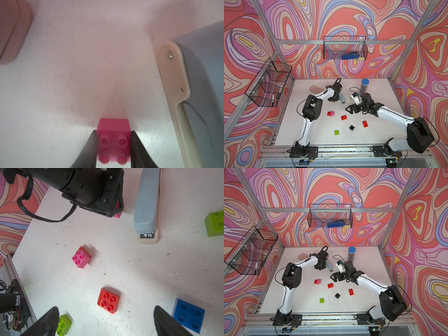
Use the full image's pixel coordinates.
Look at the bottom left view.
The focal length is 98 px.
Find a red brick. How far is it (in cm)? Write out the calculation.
Pixel: (108, 300)
Edge pixels: (98, 295), (117, 306)
Span in pixels = sqrt((117 - 98)^2 + (306 - 295)^2) = 22 px
Physical span ≈ 4.5 cm
Depth = focal length * physical span / span in pixels = 98 * 4.5 / 22 = 20.0 cm
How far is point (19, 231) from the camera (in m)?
0.54
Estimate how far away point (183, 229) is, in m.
0.19
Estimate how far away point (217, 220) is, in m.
0.15
